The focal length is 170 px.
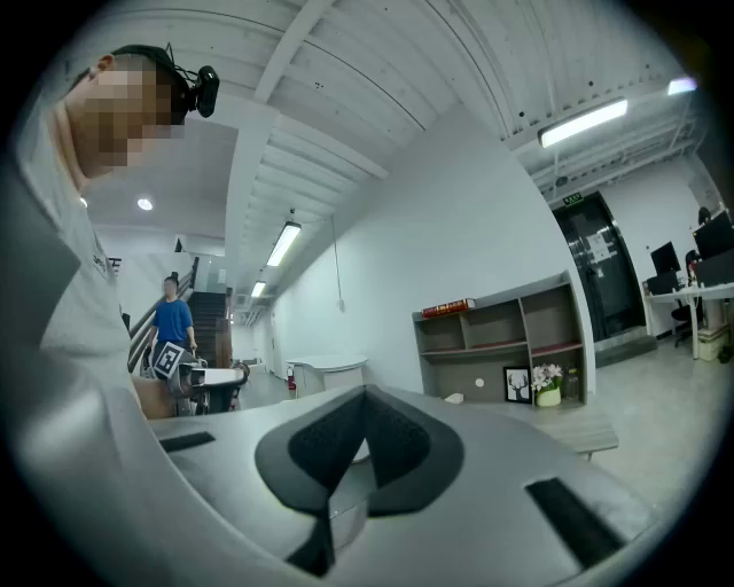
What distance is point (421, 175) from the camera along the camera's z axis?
1216mm

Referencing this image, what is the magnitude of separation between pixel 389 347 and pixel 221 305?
3967 millimetres

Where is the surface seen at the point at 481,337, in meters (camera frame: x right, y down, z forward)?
(0.655, 0.264, 0.872)

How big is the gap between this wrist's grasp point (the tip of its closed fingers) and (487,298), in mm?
984

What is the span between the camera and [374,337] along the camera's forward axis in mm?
1541

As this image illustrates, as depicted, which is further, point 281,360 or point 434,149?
point 281,360

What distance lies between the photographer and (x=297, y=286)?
10.067ft

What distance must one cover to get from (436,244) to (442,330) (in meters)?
0.586

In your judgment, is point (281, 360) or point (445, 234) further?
point (281, 360)

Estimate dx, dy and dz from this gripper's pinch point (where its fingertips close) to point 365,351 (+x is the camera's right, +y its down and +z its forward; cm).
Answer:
(-1.0, 52.7, 151.8)

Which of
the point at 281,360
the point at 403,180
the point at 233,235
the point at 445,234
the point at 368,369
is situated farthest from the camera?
the point at 281,360

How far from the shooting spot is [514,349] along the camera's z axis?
71.0cm

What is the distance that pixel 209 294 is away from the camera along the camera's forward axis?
3.195 metres

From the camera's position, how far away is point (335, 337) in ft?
6.684

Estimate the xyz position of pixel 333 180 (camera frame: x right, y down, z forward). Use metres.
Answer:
(-0.376, -1.239, 1.712)

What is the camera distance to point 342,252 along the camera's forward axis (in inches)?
79.20

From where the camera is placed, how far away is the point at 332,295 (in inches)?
84.12

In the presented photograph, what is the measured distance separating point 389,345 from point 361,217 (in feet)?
4.358

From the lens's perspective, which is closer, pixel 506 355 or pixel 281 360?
pixel 506 355

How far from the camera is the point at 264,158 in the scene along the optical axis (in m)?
1.262

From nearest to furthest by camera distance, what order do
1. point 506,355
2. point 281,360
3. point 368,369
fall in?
1. point 506,355
2. point 368,369
3. point 281,360

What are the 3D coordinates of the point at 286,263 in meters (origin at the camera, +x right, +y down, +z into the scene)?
(-1.649, -0.584, 3.312)

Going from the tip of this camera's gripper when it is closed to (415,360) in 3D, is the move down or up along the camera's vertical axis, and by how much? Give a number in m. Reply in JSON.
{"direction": "down", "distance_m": 0.458}

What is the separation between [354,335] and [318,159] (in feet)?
5.970

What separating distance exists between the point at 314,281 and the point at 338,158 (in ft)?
5.442

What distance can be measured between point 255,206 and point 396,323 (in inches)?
84.24

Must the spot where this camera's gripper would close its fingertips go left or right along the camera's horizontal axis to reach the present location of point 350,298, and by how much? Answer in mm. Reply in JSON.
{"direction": "left", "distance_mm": 172}
